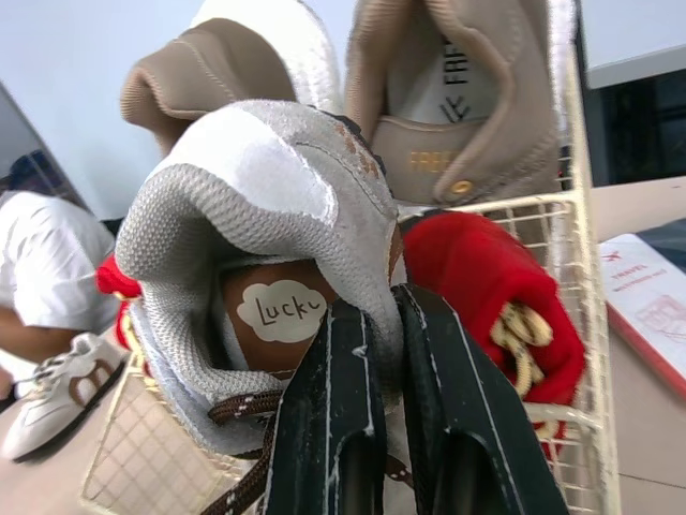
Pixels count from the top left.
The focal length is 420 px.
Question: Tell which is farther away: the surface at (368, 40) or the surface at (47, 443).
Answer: surface at (47, 443)

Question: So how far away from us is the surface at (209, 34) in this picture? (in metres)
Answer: 0.211

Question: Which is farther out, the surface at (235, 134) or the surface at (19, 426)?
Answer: surface at (19, 426)

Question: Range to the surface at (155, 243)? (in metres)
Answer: 0.071

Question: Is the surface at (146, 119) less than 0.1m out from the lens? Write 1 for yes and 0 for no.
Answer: 0

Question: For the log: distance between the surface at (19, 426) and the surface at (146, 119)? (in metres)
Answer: 0.432

